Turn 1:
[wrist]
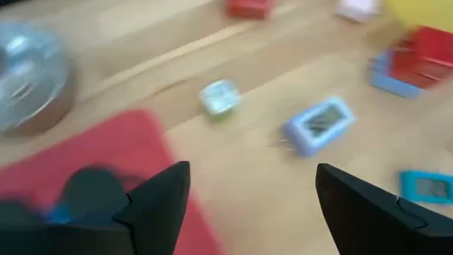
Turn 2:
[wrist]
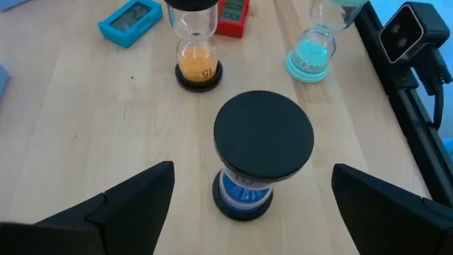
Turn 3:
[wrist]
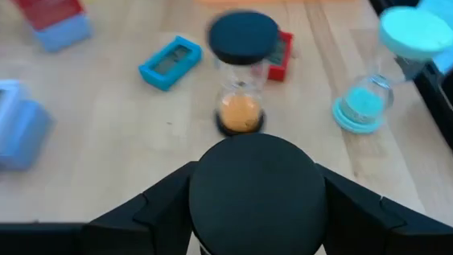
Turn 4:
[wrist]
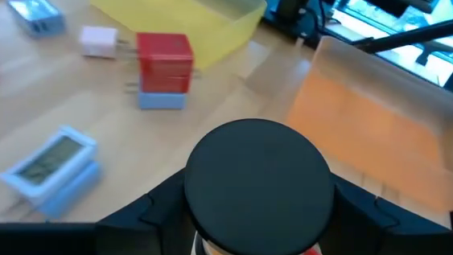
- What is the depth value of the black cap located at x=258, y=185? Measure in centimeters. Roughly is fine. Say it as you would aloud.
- Eight centimetres.
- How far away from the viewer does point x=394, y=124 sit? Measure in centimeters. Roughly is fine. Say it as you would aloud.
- Forty-three centimetres.
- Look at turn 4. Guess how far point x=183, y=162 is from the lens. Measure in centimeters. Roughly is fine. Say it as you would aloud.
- Twenty-nine centimetres.
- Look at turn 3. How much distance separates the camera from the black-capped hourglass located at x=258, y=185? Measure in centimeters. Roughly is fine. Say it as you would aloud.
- Eight centimetres.
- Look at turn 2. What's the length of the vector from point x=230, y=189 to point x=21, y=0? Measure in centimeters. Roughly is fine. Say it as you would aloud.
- Thirty-two centimetres.
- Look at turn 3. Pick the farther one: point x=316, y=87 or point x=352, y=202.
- Point x=316, y=87.
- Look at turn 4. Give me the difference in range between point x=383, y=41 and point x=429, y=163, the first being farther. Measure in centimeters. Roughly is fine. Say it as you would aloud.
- Seventeen centimetres.
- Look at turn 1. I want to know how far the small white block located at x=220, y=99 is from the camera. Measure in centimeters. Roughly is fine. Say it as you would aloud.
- Twenty-nine centimetres.
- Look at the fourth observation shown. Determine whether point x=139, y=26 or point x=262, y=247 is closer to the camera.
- Point x=262, y=247.
